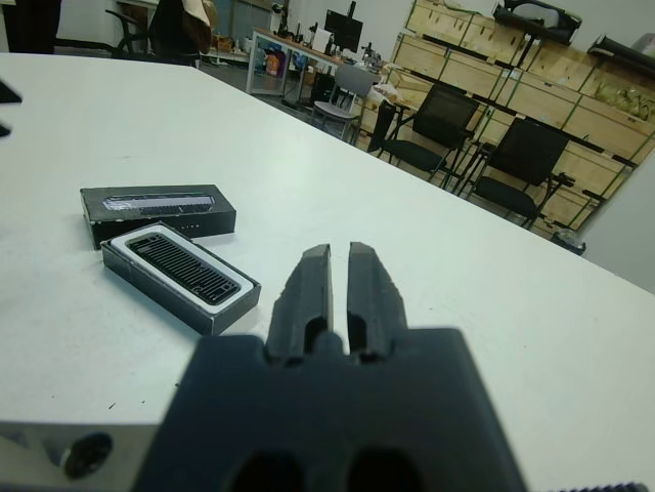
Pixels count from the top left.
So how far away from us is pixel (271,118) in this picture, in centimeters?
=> Its depth is about 64.7 cm.
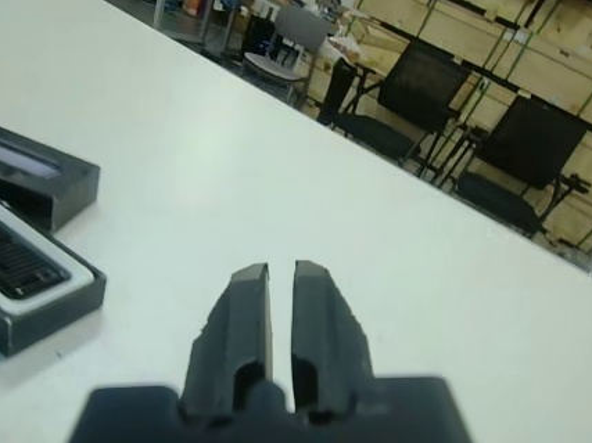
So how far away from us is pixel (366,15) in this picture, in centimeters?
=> Its depth is about 296.4 cm.
